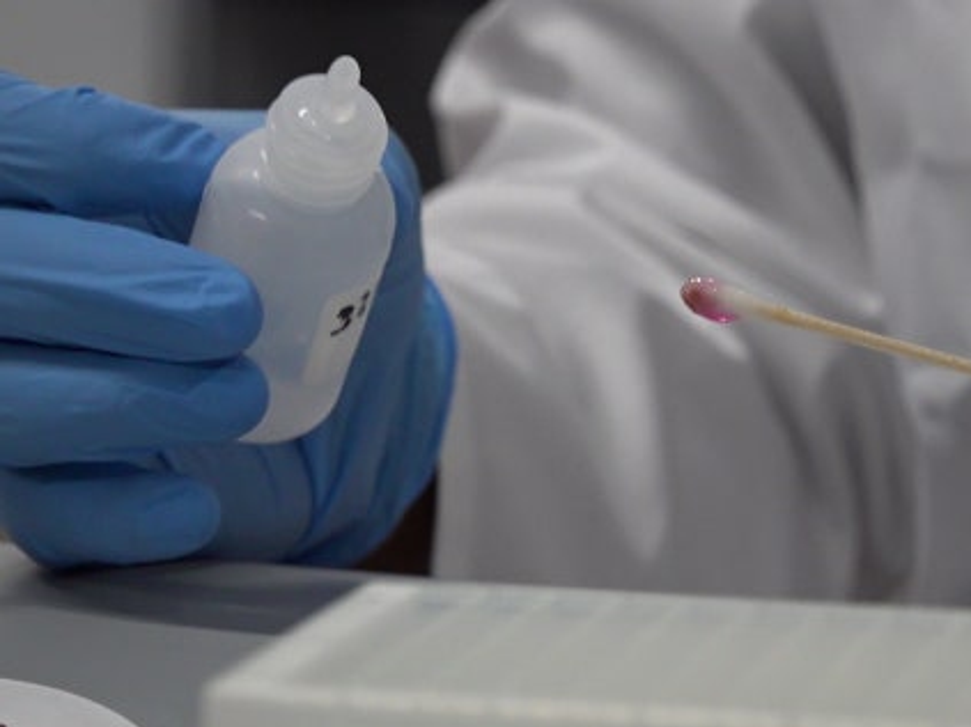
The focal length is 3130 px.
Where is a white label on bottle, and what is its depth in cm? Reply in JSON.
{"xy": [338, 333], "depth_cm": 59.1}
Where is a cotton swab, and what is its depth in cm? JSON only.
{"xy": [754, 306], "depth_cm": 51.6}
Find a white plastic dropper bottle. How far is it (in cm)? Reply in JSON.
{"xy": [306, 237], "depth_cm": 57.6}
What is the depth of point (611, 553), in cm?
79.6
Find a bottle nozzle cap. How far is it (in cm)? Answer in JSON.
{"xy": [327, 134], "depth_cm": 55.5}
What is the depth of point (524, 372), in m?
0.784
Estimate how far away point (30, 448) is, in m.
0.593
